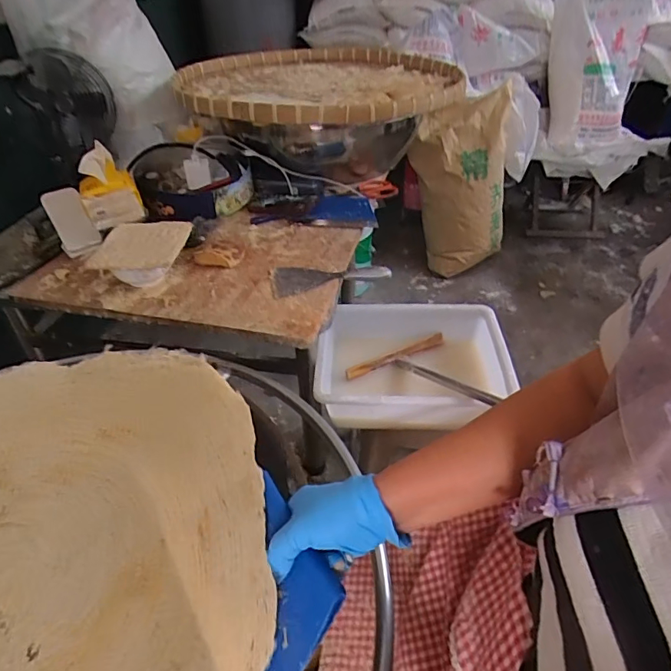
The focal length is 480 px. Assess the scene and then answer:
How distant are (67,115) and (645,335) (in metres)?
1.314

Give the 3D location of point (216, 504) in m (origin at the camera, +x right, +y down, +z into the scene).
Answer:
(-0.115, 0.163, 0.459)

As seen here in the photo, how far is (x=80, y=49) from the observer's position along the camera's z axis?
46.87 inches

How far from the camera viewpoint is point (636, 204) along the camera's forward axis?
2.379m

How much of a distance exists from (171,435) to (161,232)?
0.485m

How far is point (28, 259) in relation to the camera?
0.994 meters

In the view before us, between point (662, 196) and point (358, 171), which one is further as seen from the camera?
point (662, 196)

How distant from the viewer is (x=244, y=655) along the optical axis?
382 millimetres

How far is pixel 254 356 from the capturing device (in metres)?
1.008

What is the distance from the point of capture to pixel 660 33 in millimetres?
1685

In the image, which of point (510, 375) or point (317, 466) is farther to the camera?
point (317, 466)

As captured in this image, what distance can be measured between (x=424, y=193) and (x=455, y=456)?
148.7 centimetres

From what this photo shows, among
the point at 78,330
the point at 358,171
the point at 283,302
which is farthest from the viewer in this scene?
the point at 358,171

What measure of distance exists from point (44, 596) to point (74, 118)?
1.121 metres

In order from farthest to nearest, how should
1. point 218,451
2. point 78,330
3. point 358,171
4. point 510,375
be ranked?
point 358,171
point 78,330
point 510,375
point 218,451

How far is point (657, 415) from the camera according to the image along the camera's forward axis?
215 millimetres

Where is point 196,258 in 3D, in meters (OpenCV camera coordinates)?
(-0.274, -0.152, 0.938)

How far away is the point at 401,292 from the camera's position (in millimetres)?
1912

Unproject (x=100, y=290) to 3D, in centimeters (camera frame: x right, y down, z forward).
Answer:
(-42.8, -8.2, 87.0)

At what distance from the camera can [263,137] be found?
1.214 m

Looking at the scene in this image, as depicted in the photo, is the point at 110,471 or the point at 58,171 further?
the point at 58,171

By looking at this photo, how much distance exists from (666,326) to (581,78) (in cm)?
177.6

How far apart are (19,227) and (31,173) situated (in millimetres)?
172
